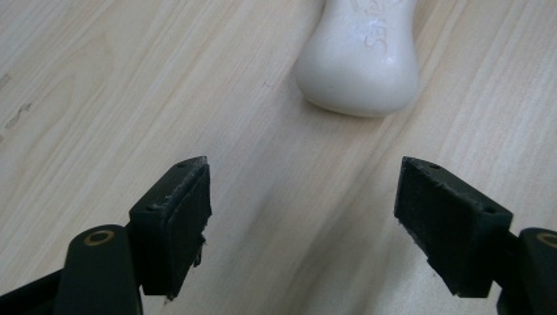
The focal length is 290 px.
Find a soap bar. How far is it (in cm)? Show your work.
Position in the image: (356, 71)
Opposite edges: (298, 58), (415, 58)
Apparent size = 415 - 298 = 117 px
Actual size ≈ 4.8 cm
Depth = focal length × actual size / apparent size = 290 × 4.8 / 117 = 11.9 cm
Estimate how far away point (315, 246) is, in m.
0.128
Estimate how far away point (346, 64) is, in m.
0.113
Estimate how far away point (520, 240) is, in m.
0.062
